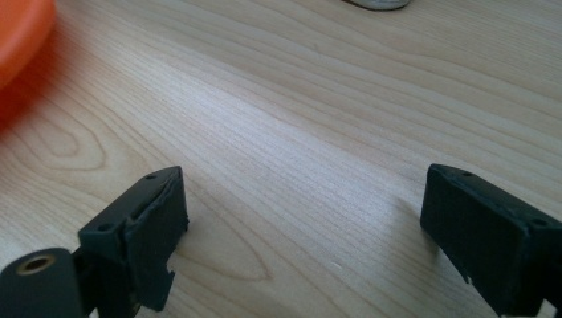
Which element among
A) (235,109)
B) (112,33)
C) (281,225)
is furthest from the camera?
(112,33)

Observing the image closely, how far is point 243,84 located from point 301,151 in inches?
1.74

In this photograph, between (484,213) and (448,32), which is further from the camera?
(448,32)

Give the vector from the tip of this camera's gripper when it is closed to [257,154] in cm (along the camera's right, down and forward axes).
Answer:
(-1.8, -0.8, 0.3)

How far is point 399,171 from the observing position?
111mm

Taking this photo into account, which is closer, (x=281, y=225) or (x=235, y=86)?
(x=281, y=225)

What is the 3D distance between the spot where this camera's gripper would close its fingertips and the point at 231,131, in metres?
0.035

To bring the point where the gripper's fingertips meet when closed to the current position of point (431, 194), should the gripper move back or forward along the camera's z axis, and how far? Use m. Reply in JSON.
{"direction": "back", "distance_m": 0.030}

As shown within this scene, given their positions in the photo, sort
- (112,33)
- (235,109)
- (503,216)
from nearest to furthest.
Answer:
(503,216), (235,109), (112,33)

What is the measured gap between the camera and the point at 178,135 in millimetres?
120

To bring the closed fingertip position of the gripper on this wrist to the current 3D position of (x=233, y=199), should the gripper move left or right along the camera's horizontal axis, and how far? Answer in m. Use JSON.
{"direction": "left", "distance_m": 0.026}

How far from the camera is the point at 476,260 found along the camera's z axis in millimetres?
67

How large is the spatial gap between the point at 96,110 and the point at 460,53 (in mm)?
172

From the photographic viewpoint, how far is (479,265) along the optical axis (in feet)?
0.218

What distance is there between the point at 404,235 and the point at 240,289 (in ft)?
0.191

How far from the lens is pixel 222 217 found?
10.3cm

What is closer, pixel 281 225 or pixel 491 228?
pixel 491 228

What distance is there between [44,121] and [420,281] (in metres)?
0.162

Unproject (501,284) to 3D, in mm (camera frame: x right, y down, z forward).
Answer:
(47, 27, 60)

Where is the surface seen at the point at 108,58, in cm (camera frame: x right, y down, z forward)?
(-8.5, -5.0, 14.2)

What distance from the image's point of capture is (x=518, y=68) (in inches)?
5.25

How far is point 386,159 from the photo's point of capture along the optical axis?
0.371ft

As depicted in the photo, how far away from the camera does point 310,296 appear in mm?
91

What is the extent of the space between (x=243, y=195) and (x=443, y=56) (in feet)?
0.381

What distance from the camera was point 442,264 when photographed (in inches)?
3.72

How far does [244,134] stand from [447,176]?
75mm

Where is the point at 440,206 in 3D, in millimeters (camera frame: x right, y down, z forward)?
(44, 13, 79)
